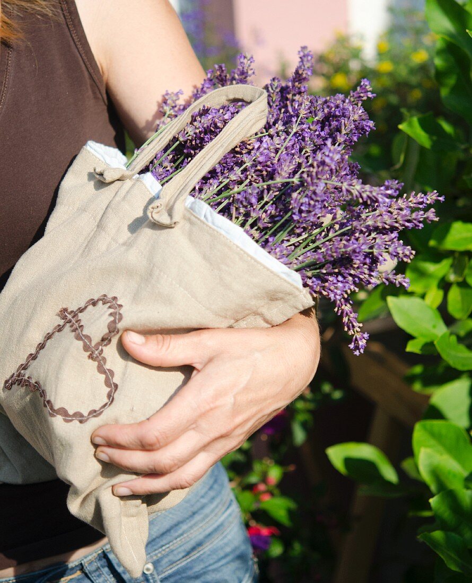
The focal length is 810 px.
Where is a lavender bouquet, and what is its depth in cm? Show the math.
Location: (301, 184)
Endpoints: (200, 86), (406, 286)
Size in pixels = √((406 - 200)² + (286 - 86)²) = 287 px
Physical size ≈ 23.0 cm
Depth = focal length × physical size / size in pixels = 810 × 23.0 / 287 = 64.9 cm
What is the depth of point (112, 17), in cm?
75.3
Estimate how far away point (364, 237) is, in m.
0.63
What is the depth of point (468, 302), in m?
0.83
